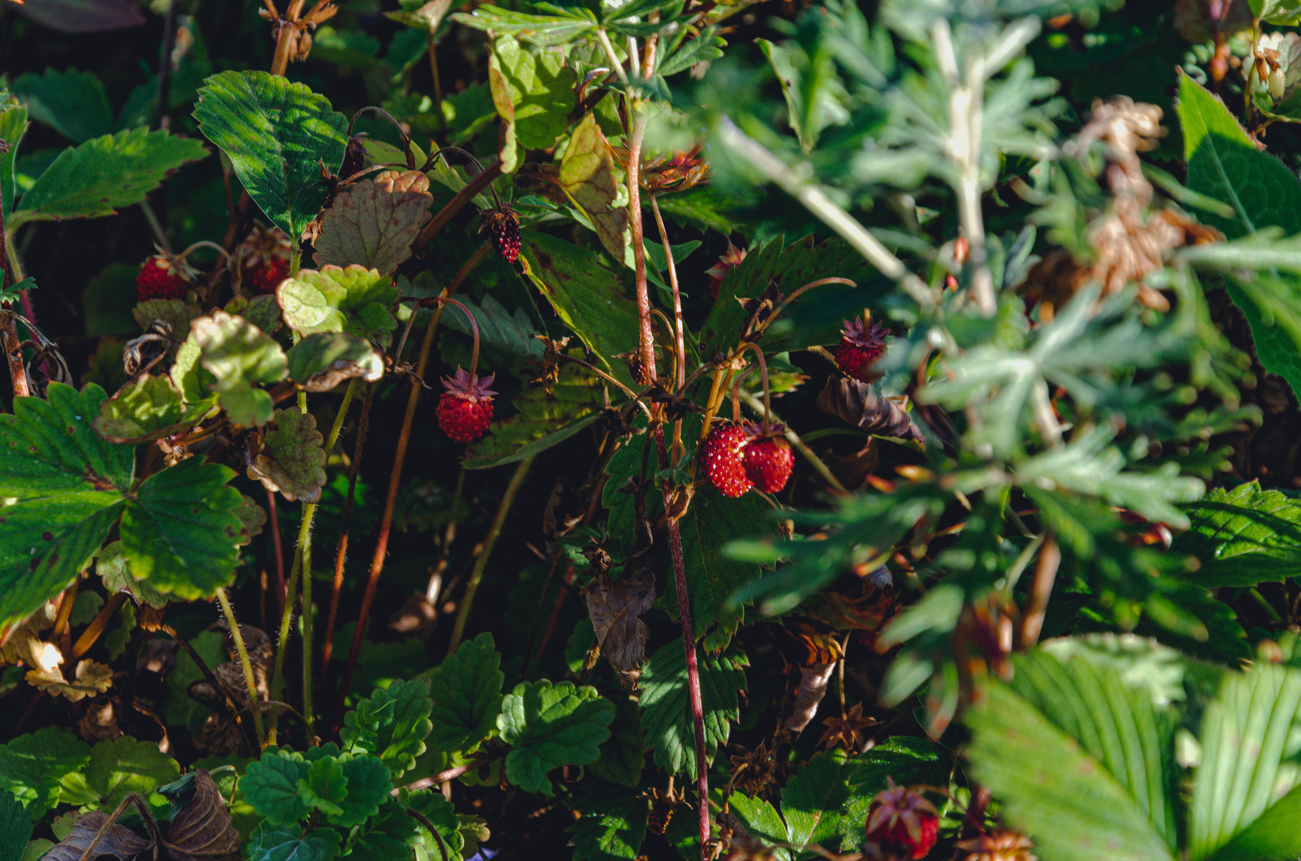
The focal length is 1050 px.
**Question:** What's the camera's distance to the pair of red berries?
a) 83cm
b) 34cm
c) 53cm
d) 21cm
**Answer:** d)

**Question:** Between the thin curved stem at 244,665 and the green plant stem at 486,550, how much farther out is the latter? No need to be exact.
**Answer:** 5cm

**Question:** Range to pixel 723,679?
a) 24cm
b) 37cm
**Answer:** a)

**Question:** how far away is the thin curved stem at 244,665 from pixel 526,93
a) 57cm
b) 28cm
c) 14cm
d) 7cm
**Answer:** c)

